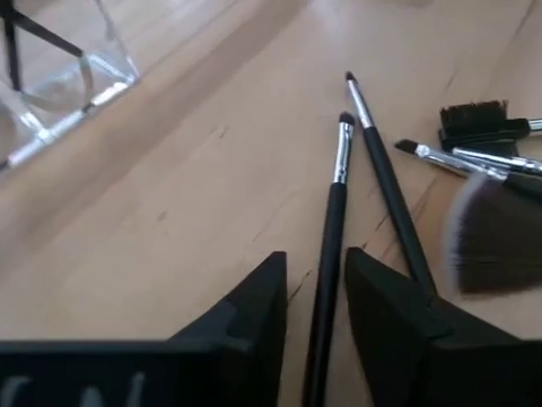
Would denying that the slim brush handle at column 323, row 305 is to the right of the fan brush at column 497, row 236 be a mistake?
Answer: no
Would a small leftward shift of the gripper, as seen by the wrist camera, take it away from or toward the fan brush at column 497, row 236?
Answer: away from
